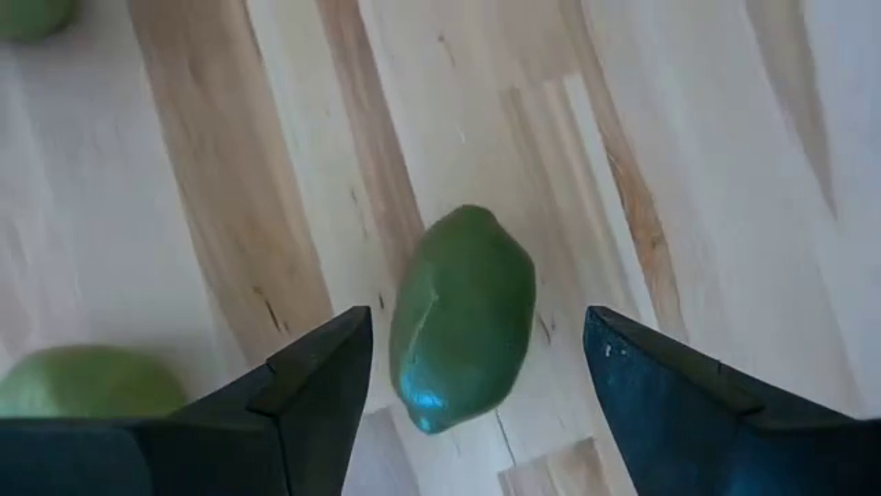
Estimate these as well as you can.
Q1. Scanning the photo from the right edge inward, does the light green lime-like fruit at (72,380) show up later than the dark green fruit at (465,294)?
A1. yes

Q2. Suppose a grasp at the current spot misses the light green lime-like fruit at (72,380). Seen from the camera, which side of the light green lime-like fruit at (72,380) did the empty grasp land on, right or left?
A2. right

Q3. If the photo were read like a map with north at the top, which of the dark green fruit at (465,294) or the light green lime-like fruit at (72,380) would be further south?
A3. the light green lime-like fruit

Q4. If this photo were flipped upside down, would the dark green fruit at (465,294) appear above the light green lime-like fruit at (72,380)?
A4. no

